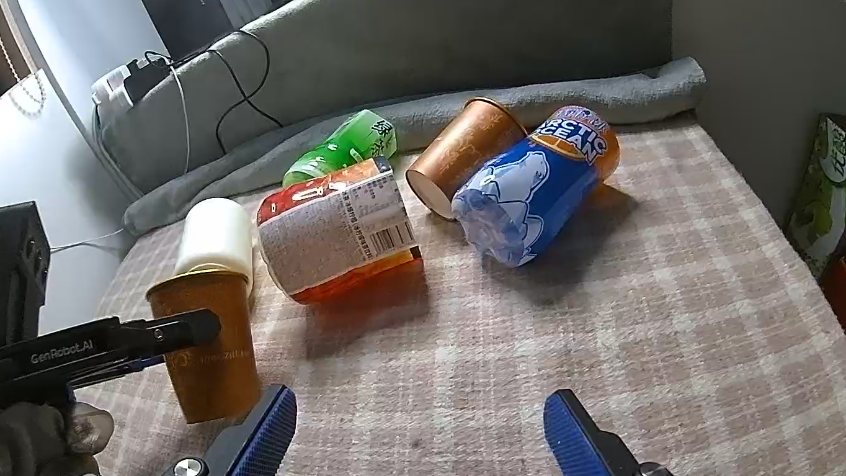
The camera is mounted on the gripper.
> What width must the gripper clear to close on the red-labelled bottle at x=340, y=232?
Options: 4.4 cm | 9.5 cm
9.5 cm
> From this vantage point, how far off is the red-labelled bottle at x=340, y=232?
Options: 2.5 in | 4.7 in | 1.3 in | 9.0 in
9.0 in
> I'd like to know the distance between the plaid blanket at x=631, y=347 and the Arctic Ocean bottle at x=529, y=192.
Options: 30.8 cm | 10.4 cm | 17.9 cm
10.4 cm
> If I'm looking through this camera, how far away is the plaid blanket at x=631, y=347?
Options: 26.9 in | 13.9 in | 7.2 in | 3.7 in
7.2 in
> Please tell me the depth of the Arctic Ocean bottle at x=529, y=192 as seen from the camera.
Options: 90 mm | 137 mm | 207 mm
207 mm
